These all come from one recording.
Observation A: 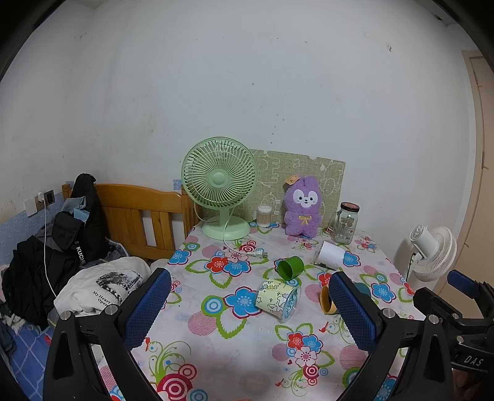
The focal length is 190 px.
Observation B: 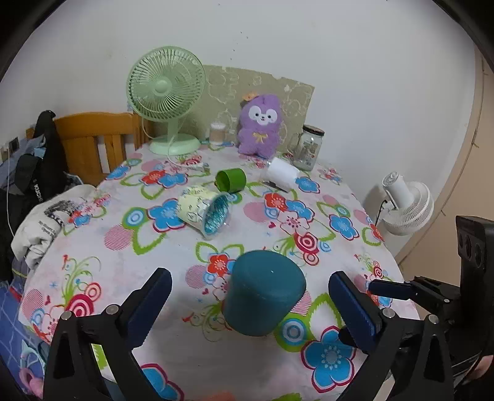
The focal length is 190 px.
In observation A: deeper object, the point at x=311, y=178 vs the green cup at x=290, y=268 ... The point at x=311, y=178
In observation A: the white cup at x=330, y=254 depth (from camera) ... 47.6 cm
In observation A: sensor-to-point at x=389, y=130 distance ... 58.7 cm
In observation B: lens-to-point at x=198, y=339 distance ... 17.9 cm
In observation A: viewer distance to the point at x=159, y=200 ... 73.5 cm
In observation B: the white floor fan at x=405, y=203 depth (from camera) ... 61.6 cm
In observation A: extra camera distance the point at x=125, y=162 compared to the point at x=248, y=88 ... 12.9 cm
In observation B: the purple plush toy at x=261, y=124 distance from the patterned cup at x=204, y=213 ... 40.9 cm
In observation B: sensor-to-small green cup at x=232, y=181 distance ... 38.1 cm
